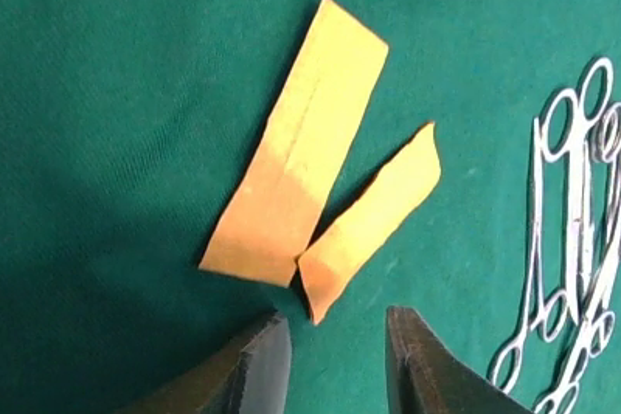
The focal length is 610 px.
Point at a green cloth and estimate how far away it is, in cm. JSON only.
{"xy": [84, 31], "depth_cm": 9.1}
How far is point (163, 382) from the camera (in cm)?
12.4
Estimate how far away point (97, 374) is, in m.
0.111
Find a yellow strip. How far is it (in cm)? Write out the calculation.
Pixel: (270, 217)
Edges: (242, 277), (360, 25)
Size in the image = √((360 − 242)² + (277 − 25)²) = 278 px
Actual size ≈ 6.0 cm
Depth = focal length × actual size / size in the image = 610 × 6.0 / 278 = 13.2 cm
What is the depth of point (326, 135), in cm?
13.7
